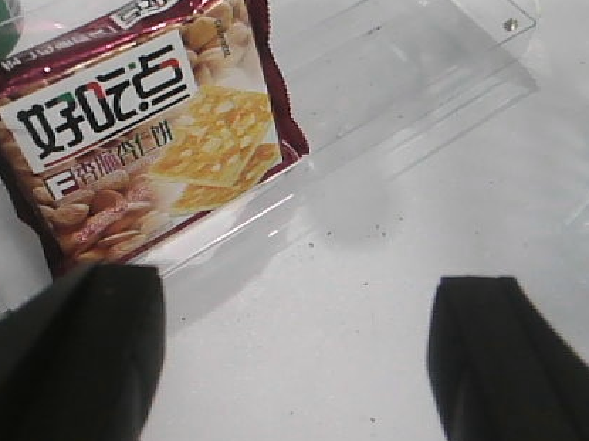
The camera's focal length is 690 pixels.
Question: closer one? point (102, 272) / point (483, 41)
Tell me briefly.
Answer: Point (102, 272), it seems.

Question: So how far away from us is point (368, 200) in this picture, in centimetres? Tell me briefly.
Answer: 39.6 centimeters or so.

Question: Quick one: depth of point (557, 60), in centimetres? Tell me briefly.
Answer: It's 44.8 centimeters away.

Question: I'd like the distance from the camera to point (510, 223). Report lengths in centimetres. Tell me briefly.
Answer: Point (510, 223) sits about 39.0 centimeters away.

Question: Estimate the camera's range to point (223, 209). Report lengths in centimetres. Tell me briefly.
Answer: Looks like 38.9 centimeters.

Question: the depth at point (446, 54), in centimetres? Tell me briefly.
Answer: It's about 45.0 centimeters away.

